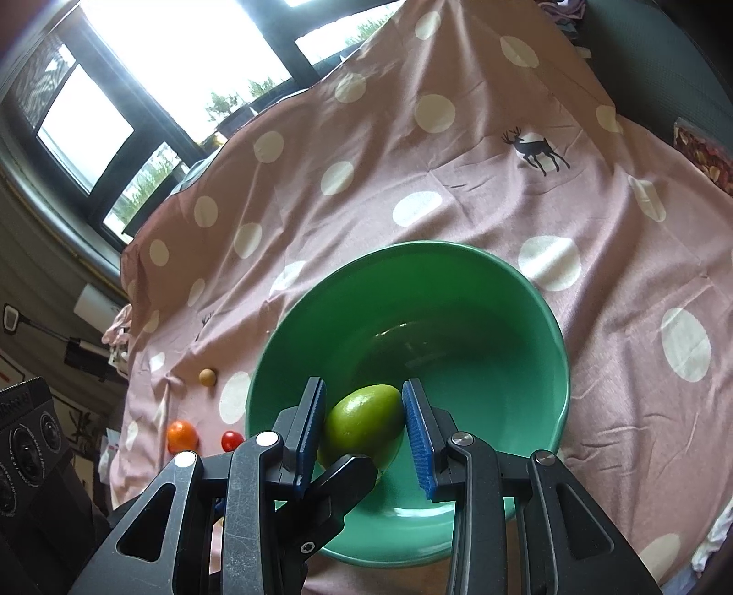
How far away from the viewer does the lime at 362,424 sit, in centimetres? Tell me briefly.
It's about 10.0 centimetres away.

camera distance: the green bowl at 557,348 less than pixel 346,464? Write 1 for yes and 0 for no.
0

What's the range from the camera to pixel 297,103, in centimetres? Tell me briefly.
Looks like 44.0 centimetres.

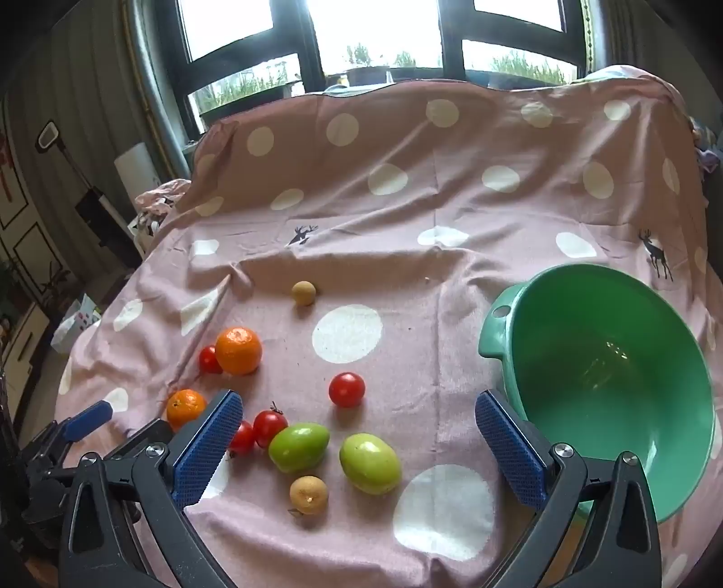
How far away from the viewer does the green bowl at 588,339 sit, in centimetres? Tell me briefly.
It's about 19.4 centimetres away.

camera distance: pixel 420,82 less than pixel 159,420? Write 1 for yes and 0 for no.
0

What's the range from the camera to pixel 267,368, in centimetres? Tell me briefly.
Looks like 25.2 centimetres.

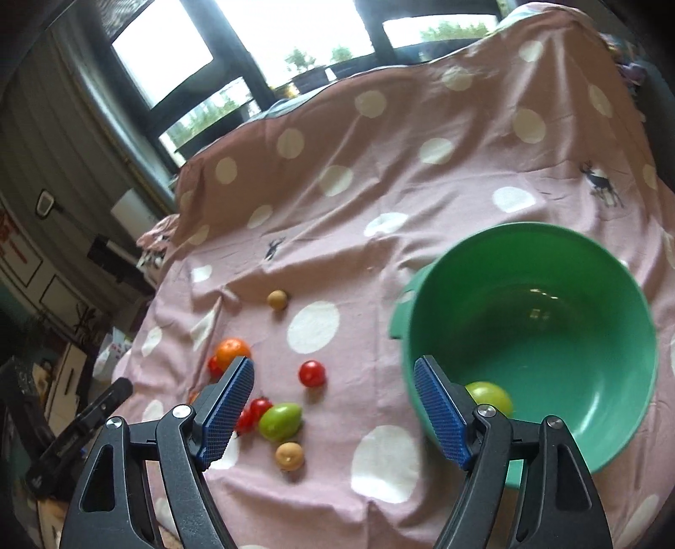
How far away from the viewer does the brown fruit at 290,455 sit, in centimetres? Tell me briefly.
It's about 19.4 centimetres away.

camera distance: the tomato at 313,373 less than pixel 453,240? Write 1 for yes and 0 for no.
1

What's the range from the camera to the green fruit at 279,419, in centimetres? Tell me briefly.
Looks like 21.5 centimetres.

